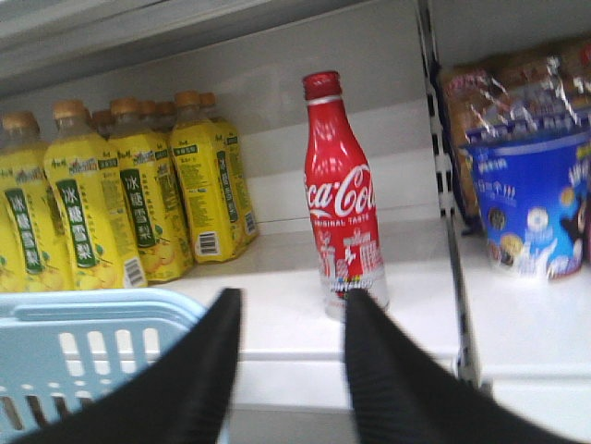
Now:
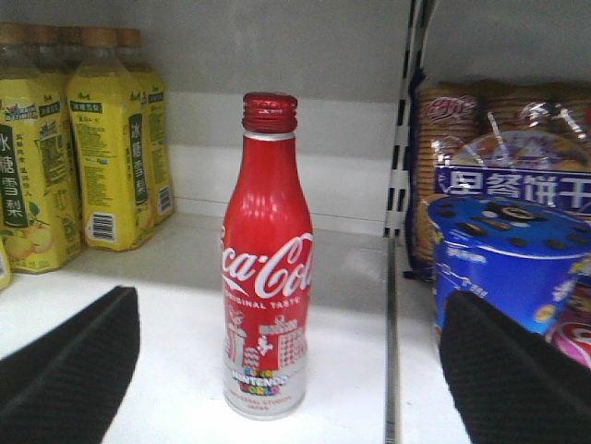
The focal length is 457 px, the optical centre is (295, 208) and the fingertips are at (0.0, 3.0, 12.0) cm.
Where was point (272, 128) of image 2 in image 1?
[325, 93]
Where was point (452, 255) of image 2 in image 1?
[482, 171]
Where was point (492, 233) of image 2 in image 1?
[508, 141]
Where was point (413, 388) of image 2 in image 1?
[476, 288]
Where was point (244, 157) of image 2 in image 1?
[308, 120]
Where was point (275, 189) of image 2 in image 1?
[335, 134]
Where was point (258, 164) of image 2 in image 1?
[320, 120]
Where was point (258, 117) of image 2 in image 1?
[314, 88]
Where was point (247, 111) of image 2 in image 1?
[307, 87]
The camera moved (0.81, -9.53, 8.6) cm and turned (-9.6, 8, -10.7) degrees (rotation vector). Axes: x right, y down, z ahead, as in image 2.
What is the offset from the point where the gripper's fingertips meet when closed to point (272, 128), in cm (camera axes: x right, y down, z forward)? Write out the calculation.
Match in image 1: (325, 93)
Lens distortion: small
Corrected for the turn = (325, 93) rotated by (9.6, -8, 10.7) degrees = (291, 10)
Disparity in y = 10 - 128 = -118 px
Pixels from centre = 10 - 208 = -198 px
Depth = (focal length × move down - pixels from centre × move ahead) / disparity = (457 × (-9.53) - (-198) × 8.6) / (-118) = (-4355.21 - (-1702.8)) / (-118) = -2652.41 / (-118) = 22.5 cm
Right of the camera = (x - centre x) × depth / focal length = (272 - 295) × 22.5 / 457 = -1.1 cm
Down from the camera = (y - centre y) × depth / focal length = (128 - 208) × 22.5 / 457 = -3.9 cm
From the fingertips = (right, down, depth) - fingertips = (-1.1, -3.9, 22.5) - (0.0, 3.0, 12.0) = (-1.1, -6.9, 10.5) cm
Would closing now pinch that exact spot? no
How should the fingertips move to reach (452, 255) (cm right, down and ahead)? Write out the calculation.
Match in image 1: (482, 171)
Lens distortion: small
Corrected for the turn = (482, 171) rotated by (9.6, -8, 10.7) degrees = (425, 125)
Disparity in y = 125 - 255 = -130 px
Pixels from centre = 125 - 208 = -83 px
Depth = (focal length × move down - pixels from centre × move ahead) / disparity = (457 × (-9.53) - (-83) × 8.6) / (-130) = (-4355.21 - (-713.8)) / (-130) = -3641.41 / (-130) = 28.0 cm
Right of the camera = (x - centre x) × depth / focal length = (452 - 295) × 28.0 / 457 = 9.6 cm
Down from the camera = (y - centre y) × depth / focal length = (255 - 208) × 28.0 / 457 = 2.9 cm
From the fingertips = (right, down, depth) - fingertips = (9.6, 2.9, 28.0) - (0.0, 3.0, 12.0) = (9.6, -0.1, 16.0) cm
Would closing now pinch that exact spot? no
